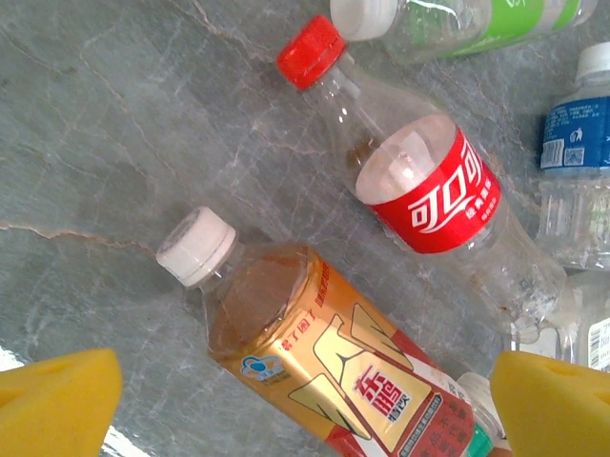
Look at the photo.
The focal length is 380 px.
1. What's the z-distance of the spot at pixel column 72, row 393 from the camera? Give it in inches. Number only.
3.0
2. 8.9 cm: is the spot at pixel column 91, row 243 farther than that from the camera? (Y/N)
Y
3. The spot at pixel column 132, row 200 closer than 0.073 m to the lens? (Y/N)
N
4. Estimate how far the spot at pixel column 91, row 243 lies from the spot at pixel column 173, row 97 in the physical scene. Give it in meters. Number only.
0.077
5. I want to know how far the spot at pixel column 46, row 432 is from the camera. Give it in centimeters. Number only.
6.9
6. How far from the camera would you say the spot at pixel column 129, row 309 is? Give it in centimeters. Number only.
17.7
